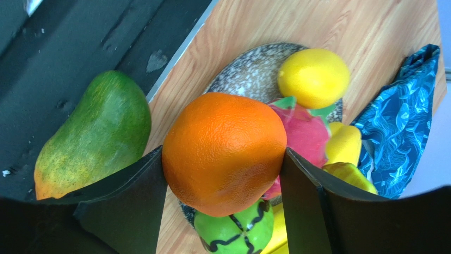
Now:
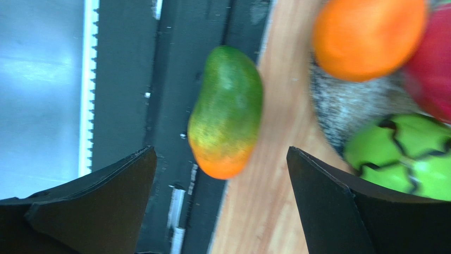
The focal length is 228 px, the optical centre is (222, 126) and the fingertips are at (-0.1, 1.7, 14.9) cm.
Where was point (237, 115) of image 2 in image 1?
[114, 153]
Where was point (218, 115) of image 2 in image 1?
[88, 148]
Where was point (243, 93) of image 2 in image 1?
[128, 130]
